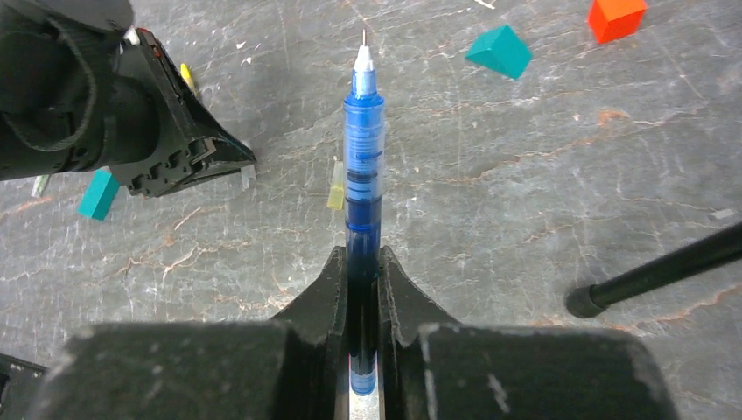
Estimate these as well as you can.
Of the teal block at (x=498, y=52) and the blue pen, which has the smaller depth? Format: JSON
=> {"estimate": "blue pen"}
how long is the thing, the teal block at (x=498, y=52)
Use mm. Format: JSON
=> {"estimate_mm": 45}
